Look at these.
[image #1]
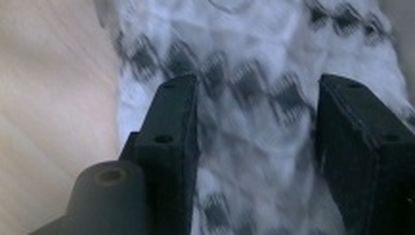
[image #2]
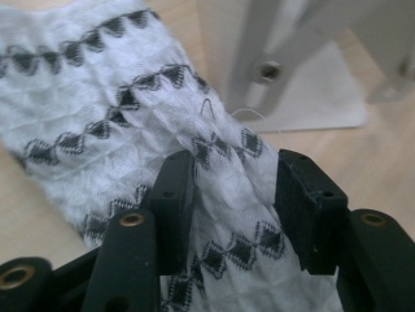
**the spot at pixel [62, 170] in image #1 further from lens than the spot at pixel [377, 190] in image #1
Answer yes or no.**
yes

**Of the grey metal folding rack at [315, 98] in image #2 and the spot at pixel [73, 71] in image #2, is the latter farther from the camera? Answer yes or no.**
no

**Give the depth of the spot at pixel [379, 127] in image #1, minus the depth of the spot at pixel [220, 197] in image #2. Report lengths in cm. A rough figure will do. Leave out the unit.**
-2

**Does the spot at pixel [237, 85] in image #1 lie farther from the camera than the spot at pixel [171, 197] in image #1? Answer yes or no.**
yes

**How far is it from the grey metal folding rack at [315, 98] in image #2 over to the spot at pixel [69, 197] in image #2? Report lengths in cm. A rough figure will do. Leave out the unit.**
13

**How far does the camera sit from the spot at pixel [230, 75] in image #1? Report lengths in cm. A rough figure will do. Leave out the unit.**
10

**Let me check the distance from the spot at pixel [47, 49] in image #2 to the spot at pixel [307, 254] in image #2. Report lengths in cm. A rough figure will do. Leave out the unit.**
13

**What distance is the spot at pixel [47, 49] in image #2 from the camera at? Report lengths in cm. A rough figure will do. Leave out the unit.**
12

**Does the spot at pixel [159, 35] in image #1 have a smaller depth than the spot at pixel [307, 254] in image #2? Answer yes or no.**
no

